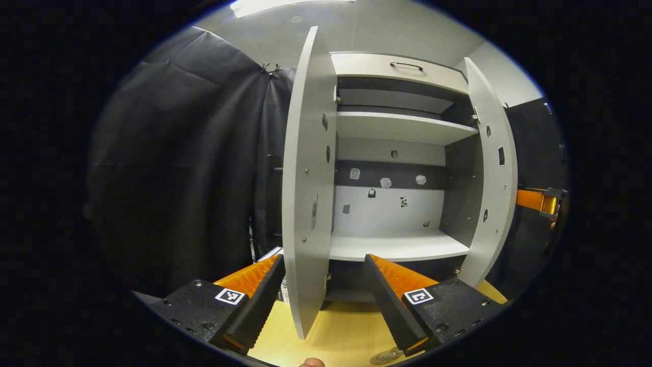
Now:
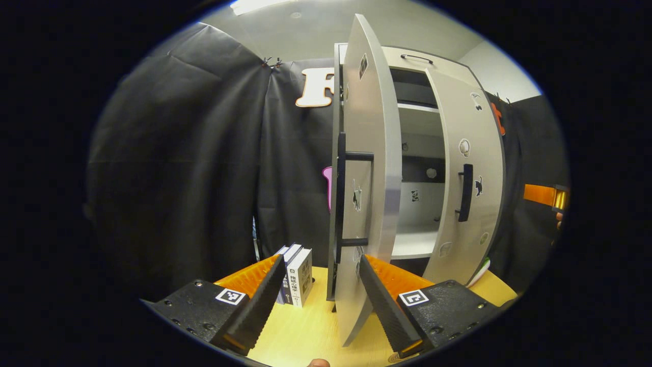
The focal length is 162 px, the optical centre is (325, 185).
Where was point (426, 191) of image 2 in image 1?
[417, 198]
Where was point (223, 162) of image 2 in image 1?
[222, 166]
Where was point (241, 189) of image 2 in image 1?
[238, 192]
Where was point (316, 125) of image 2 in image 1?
hidden
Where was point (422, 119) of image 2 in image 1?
[411, 127]
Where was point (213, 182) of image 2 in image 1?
[211, 184]
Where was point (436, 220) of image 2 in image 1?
[426, 226]
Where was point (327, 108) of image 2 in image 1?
hidden
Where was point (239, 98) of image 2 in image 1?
[238, 106]
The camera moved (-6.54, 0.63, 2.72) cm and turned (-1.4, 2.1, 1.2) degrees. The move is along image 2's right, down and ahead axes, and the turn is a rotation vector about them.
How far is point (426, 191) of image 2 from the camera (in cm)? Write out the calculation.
Match in image 1: (417, 198)
Lens distortion: too large to triangulate
Estimated depth ~ 60.3 cm
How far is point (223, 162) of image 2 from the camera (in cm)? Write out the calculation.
Match in image 1: (222, 166)
Lens distortion: too large to triangulate
Estimated depth ~ 55.7 cm
